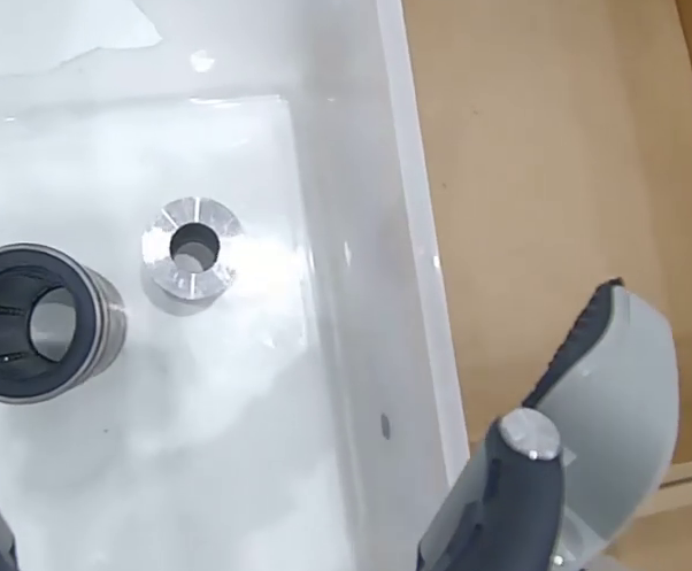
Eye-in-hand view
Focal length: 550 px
(1) Report the point-to-point distance between the small silver collar at (x=190, y=246) and the spot at pixel (x=335, y=14).
Options: 10.0 cm | 21.3 cm
Solution: 10.0 cm
(2) what is distance of the spot at pixel (x=617, y=498) to the camera
Options: 29.5 cm | 9.3 cm | 5.2 cm | 16.5 cm
Solution: 9.3 cm
(3) does the black cylindrical bearing at (x=35, y=322) sit further than 10 cm away from the lens
Options: No | Yes
Solution: Yes
(4) Estimate how far from the lens the small silver collar at (x=190, y=246) is.
Options: 20.1 cm | 9.5 cm
Solution: 20.1 cm
